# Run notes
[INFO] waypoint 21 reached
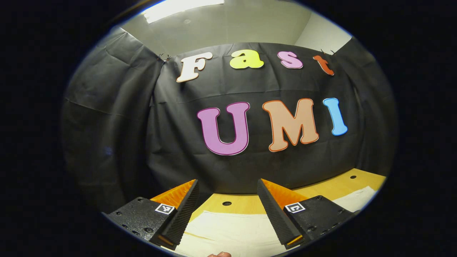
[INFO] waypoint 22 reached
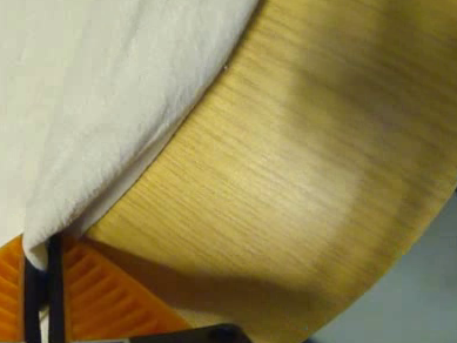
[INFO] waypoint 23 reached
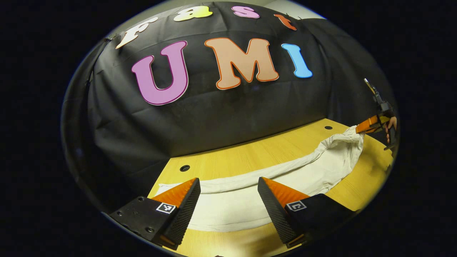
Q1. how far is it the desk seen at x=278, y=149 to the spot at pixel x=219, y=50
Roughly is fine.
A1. 57 cm

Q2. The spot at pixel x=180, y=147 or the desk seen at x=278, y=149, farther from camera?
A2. The spot at pixel x=180, y=147

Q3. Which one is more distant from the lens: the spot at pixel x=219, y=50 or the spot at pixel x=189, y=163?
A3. The spot at pixel x=189, y=163

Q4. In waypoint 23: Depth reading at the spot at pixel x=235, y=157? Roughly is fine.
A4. 49 cm

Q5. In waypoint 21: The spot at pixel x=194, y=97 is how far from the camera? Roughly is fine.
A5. 67 cm

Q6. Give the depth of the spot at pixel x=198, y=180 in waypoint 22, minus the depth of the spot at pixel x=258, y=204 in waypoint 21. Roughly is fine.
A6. -37 cm

